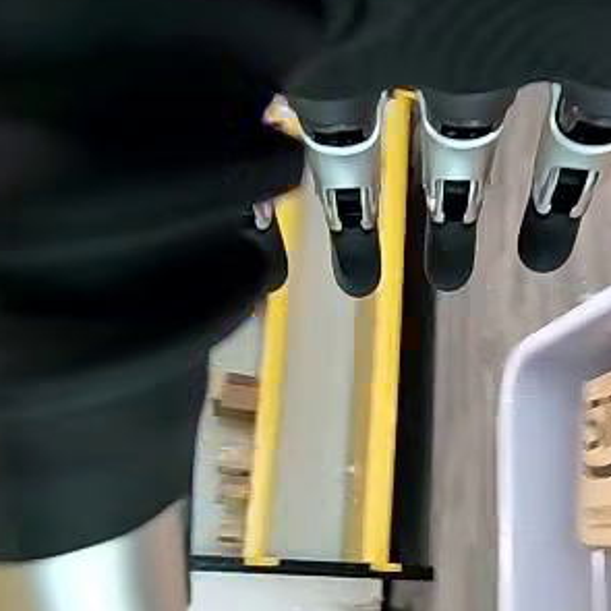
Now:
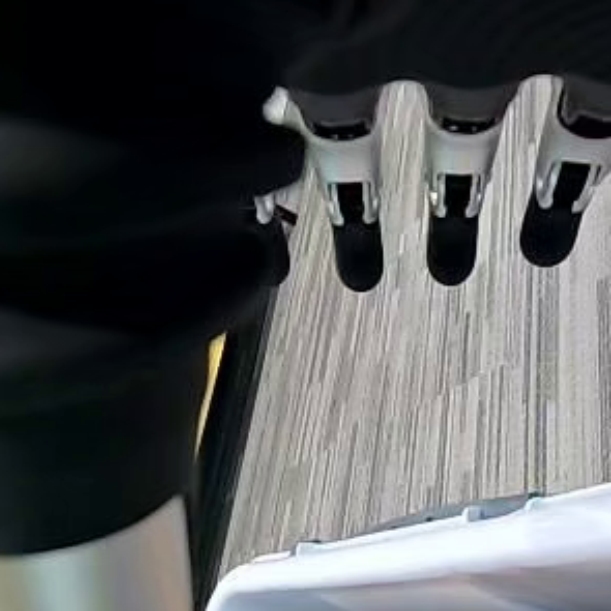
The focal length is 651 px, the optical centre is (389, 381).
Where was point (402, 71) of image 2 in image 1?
on the gripper
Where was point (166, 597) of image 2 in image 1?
on the gripper
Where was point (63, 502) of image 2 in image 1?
on the gripper
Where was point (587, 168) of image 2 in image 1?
on the gripper
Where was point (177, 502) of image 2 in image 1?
on the gripper
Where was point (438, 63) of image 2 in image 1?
on the gripper
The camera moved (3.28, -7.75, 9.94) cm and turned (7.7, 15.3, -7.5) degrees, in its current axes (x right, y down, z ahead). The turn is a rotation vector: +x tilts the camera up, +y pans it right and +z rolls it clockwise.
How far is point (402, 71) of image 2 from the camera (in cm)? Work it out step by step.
Match in image 1: it moves with the camera, so can't triangulate
Estimated depth ≈ 8.1 cm
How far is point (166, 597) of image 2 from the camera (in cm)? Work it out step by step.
Match in image 1: it moves with the camera, so can't triangulate
Estimated depth ≈ 7.9 cm
